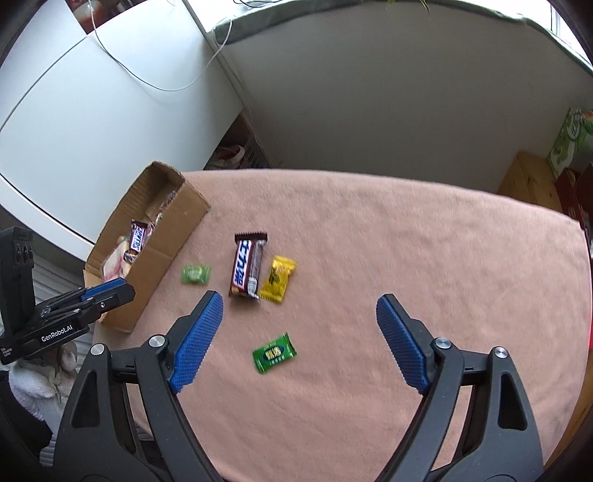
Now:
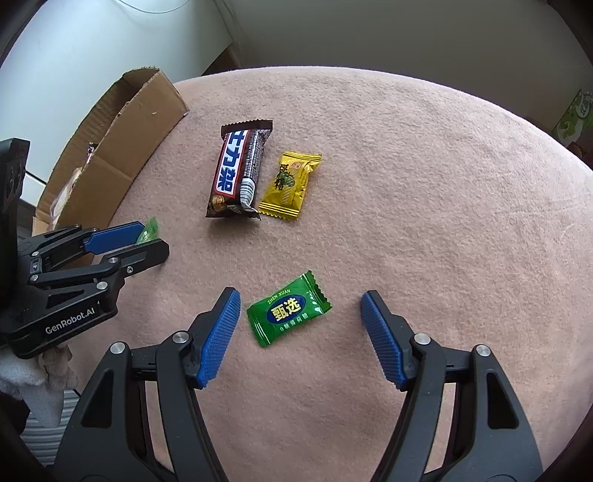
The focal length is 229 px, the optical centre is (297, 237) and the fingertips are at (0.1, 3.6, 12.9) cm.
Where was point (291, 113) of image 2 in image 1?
[280, 222]
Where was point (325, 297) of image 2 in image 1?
[294, 348]
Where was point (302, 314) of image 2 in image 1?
[282, 356]
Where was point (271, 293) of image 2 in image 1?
[266, 343]
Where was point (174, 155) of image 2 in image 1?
[202, 246]
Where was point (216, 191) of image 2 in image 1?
[233, 284]
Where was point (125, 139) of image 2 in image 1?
[165, 232]
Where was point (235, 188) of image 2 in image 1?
[244, 283]
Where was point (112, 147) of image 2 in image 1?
[157, 238]
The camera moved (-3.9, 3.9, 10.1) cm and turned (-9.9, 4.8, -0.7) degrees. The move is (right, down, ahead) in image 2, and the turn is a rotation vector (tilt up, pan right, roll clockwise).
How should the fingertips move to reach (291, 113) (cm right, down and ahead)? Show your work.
In image 1: (280, 222)
Lens distortion: too large to triangulate
Depth by eye: about 17.6 cm
Right of the camera: about -0.6 cm
Down from the camera: about -10.7 cm
From the fingertips = (right, down, depth) - fingertips = (-0.6, -10.7, 17.6) - (0.1, 3.6, 12.9) = (-0.7, -14.3, 4.7) cm
If I closed now, would that point be between the fingertips? no
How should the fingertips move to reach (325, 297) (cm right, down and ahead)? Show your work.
In image 1: (294, 348)
Lens distortion: small
Without the rotation = (294, 348) rotated by (9.9, -4.8, 0.7) degrees = (274, 303)
Disparity in x = 274 - 325 = -51 px
Pixels from centre = 274 - 297 = -23 px
Depth = (focal length * move right - pixels from centre * move ahead) / disparity = (229 * (-3.9) - (-23) * 10.1) / (-51) = (-893.1 - (-232.3)) / (-51) = -660.8 / (-51) = 13.0 cm
Right of the camera = (x - centre x) * depth / focal length = (325 - 297) * 13.0 / 229 = 1.6 cm
Down from the camera = (y - centre y) * depth / focal length = (297 - 237) * 13.0 / 229 = 3.4 cm
From the fingertips = (right, down, depth) - fingertips = (1.6, 3.4, 13.0) - (0.1, 3.6, 12.9) = (1.5, -0.2, 0.1) cm
If I closed now, would that point be between the fingertips? yes
